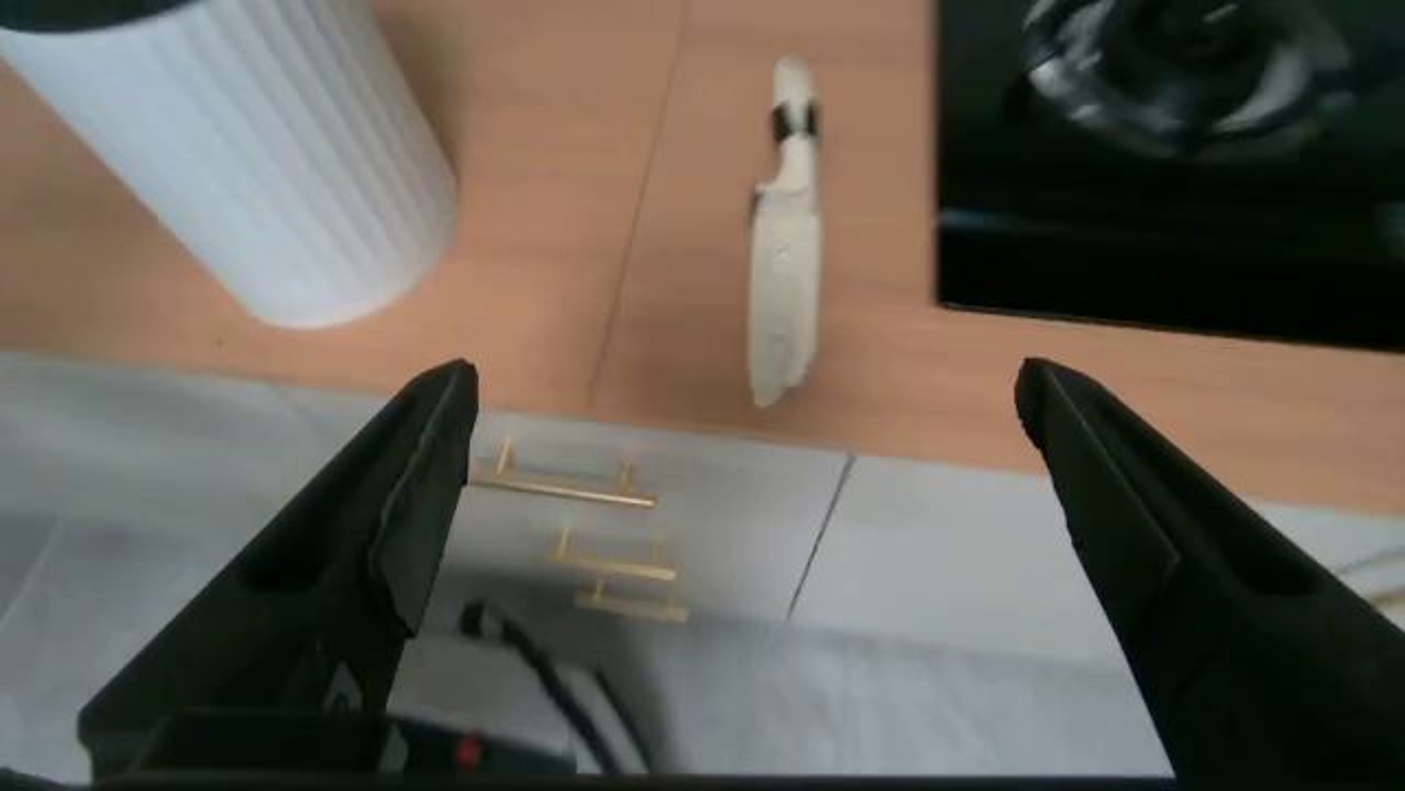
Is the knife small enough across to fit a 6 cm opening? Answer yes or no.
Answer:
yes
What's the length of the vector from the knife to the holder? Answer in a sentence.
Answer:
The actual distance between the knife and the holder is close to 28.3 cm.
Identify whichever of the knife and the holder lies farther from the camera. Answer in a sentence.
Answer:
Measured from the camera, the farther of the knife and the holder is the knife.
